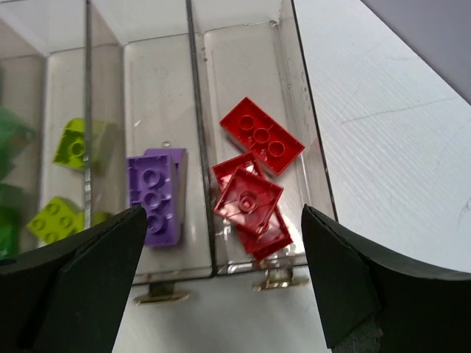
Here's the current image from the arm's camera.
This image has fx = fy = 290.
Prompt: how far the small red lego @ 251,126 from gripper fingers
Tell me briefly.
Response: The fingertips are 10.6cm from the small red lego @ 251,126.

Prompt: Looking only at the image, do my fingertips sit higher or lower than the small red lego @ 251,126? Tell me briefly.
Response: The fingertips are lower in the image.

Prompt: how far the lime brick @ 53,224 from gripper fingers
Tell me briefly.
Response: The fingertips are 15.7cm from the lime brick @ 53,224.

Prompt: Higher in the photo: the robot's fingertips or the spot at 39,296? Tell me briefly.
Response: In the photo, the robot's fingertips appear higher than the spot at 39,296.

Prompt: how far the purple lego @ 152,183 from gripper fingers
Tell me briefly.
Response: The fingertips are 7.7cm from the purple lego @ 152,183.

